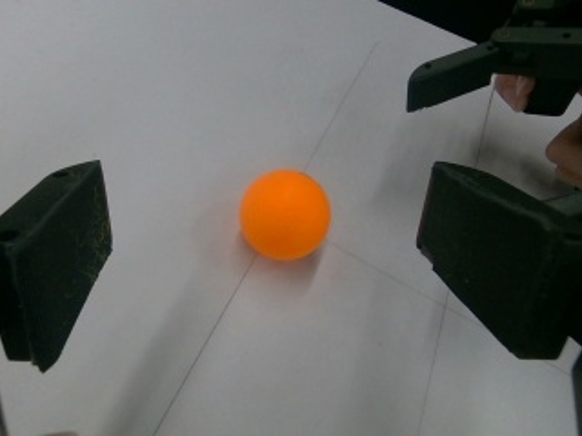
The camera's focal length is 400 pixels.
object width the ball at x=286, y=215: 4 cm
